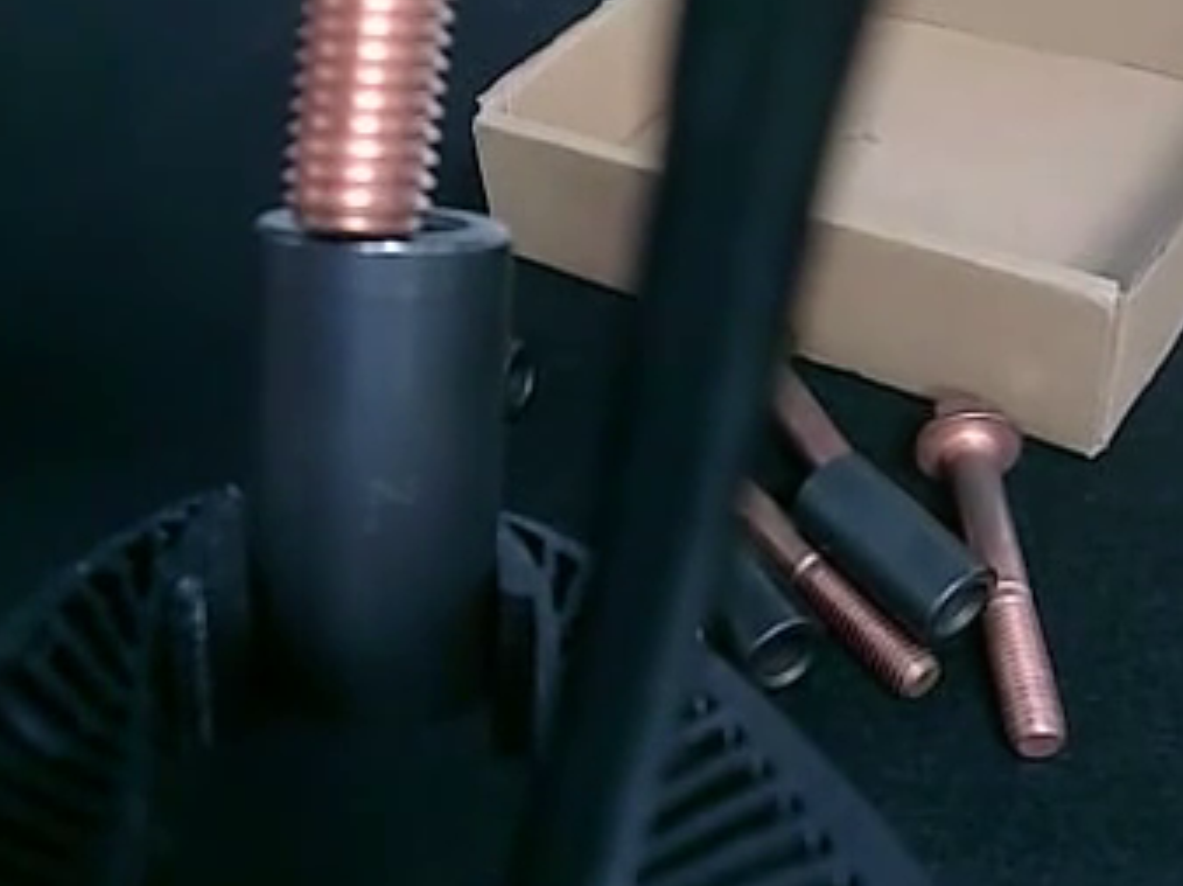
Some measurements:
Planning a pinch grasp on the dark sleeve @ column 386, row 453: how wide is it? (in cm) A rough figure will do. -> Around 2cm across.
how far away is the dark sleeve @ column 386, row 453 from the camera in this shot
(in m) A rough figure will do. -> 0.12m from the camera.
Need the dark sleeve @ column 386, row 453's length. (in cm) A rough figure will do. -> Best guess, 4cm.
